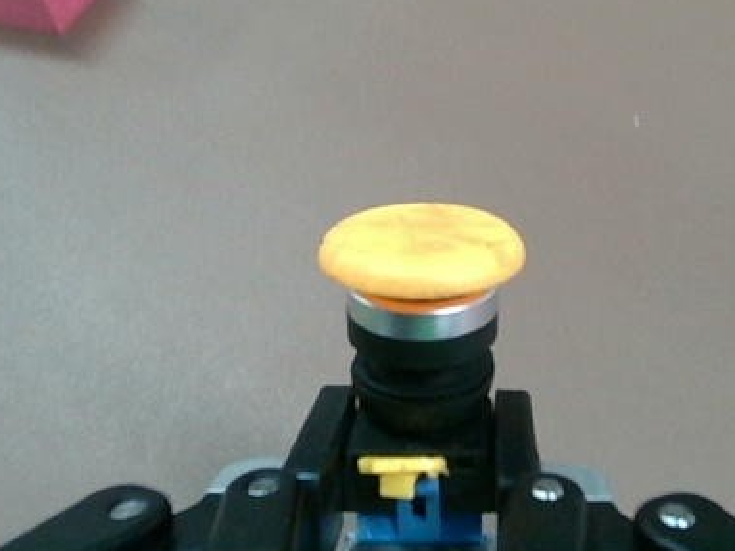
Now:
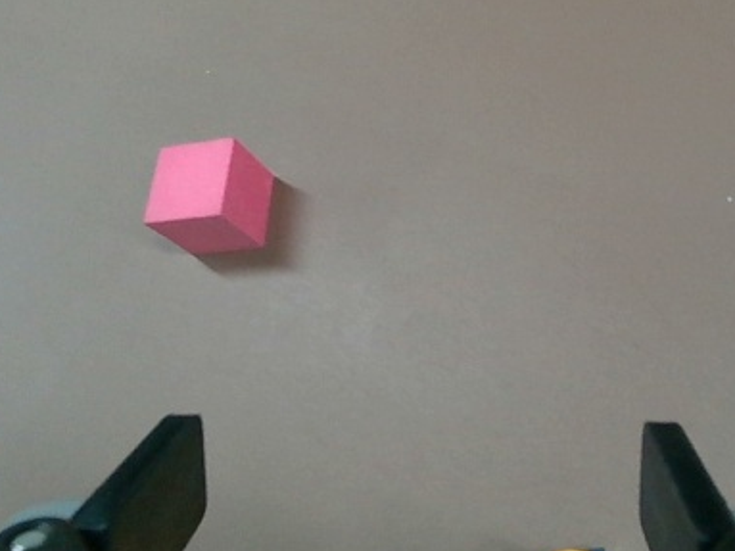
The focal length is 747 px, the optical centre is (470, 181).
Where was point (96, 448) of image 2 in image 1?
out of view
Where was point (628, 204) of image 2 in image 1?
[517, 95]
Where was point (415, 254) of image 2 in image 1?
[242, 82]
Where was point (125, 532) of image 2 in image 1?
on the gripper
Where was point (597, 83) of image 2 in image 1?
out of view
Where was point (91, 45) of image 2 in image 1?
out of view
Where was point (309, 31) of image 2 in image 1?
out of view
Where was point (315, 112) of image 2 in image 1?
out of view
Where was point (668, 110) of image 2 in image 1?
[592, 28]
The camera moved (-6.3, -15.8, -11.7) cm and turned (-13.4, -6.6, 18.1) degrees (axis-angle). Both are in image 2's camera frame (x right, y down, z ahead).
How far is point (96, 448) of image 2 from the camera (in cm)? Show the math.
Match in image 1: out of view, so can't triangulate
Depth by eye ≈ 49.9 cm
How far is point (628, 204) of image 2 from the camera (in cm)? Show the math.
Match in image 1: (517, 95)
Lens distortion: small
Corrected for the turn = (517, 95) rotated by (13.4, 6.6, -18.1) degrees = (549, -115)
Disparity in y = -115 - 204 = -319 px
Pixels from centre = -115 - 181 = -296 px
Depth = (focal length · move down - pixels from centre · move ahead) / disparity = (747 · (-15.8) - (-296) · (-11.7)) / (-319) = (-11802.6 - 3463.2) / (-319) = -15265.8 / (-319) = 47.9 cm
